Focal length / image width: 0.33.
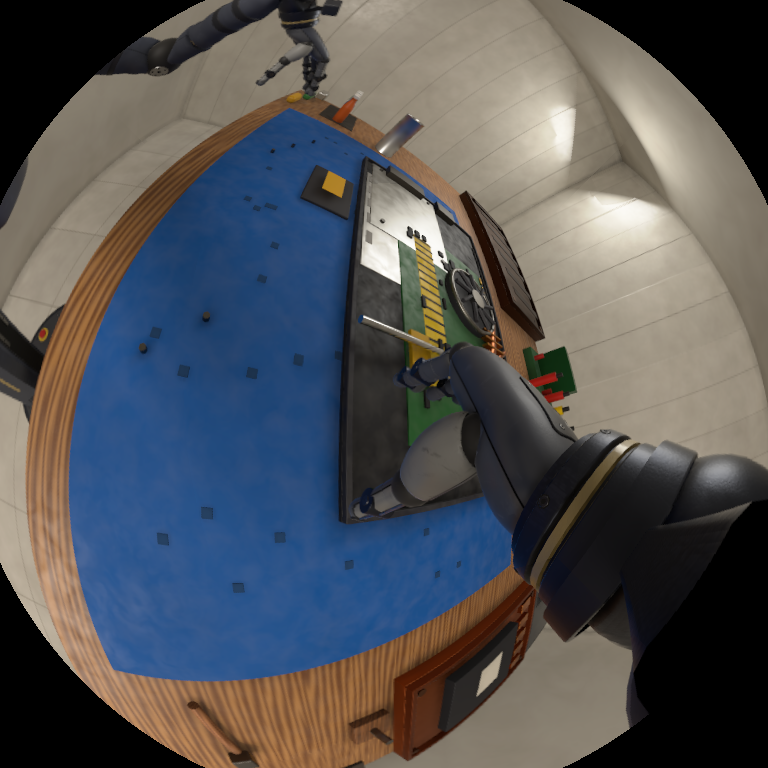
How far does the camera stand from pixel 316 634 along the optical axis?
0.26m

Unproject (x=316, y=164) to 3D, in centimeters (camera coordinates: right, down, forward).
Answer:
(-20.7, -67.4, 56.0)

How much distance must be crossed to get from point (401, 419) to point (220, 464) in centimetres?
32.4

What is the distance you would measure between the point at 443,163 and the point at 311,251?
7.774 feet

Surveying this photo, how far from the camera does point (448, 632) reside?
421mm

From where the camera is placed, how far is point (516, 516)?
64mm

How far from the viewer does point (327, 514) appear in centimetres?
34.8

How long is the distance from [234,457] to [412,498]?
10.97 inches

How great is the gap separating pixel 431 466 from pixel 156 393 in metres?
0.34

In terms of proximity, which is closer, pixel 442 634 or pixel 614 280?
pixel 442 634

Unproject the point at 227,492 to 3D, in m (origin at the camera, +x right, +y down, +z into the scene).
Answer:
(-0.204, 0.141, 0.269)

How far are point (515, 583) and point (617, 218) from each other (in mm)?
2910

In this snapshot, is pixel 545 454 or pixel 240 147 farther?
pixel 240 147

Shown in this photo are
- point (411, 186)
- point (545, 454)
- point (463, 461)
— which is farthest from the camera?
point (411, 186)

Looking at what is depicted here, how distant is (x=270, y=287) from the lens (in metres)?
0.39

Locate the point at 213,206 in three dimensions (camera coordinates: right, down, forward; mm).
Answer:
(-334, -347, 334)

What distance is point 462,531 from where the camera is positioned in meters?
0.53

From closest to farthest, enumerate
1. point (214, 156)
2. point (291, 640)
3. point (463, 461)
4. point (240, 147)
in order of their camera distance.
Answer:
point (463, 461)
point (291, 640)
point (214, 156)
point (240, 147)

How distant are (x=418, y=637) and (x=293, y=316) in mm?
727

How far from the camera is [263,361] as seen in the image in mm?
352

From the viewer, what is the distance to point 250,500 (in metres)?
0.28

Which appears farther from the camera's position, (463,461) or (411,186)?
(411,186)

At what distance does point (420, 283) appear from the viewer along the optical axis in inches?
25.51
